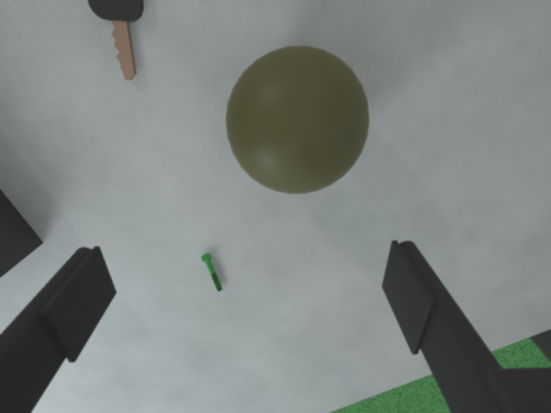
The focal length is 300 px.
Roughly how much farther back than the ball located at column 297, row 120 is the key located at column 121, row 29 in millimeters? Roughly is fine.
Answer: 39
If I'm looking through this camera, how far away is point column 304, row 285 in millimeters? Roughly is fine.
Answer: 215
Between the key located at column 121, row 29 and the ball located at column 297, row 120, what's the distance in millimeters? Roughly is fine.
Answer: 103
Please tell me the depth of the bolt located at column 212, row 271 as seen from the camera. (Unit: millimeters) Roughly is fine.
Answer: 204
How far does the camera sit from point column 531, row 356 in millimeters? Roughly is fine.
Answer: 1310
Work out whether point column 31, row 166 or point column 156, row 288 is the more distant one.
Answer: point column 156, row 288
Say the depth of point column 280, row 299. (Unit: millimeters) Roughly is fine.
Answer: 222
